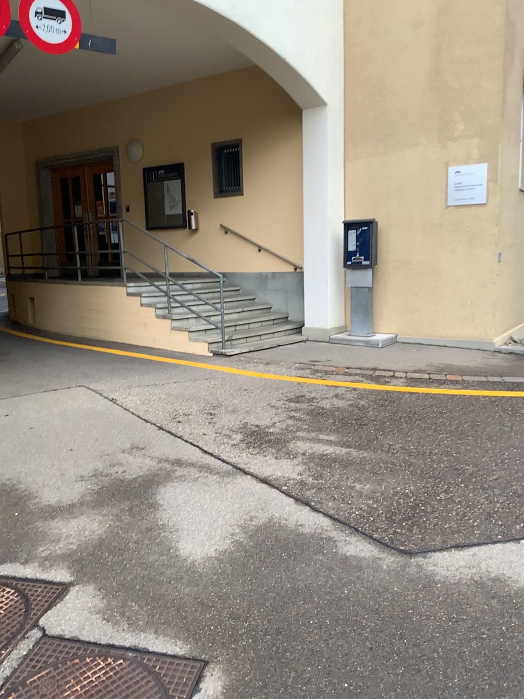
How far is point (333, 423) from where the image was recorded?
475 centimetres

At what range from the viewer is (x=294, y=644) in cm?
224

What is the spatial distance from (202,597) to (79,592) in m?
0.55

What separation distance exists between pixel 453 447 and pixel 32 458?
2.98m

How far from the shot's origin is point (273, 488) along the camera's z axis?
3.59 m

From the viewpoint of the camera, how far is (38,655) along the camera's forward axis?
2203 millimetres

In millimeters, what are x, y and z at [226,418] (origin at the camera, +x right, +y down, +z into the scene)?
(-291, 642, 4902)

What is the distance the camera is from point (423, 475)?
12.3 ft

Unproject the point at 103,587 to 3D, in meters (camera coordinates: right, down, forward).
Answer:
(-0.71, 1.10, 2.61)

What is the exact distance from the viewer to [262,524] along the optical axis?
3160mm

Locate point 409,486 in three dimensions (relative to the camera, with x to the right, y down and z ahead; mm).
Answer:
(922, 895, 3596)

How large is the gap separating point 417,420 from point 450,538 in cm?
186

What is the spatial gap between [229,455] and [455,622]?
2.04 metres

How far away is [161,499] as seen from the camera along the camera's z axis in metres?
3.44

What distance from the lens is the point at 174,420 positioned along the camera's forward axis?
4816mm

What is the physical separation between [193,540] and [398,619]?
1105mm

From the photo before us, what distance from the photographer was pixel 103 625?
2.36m
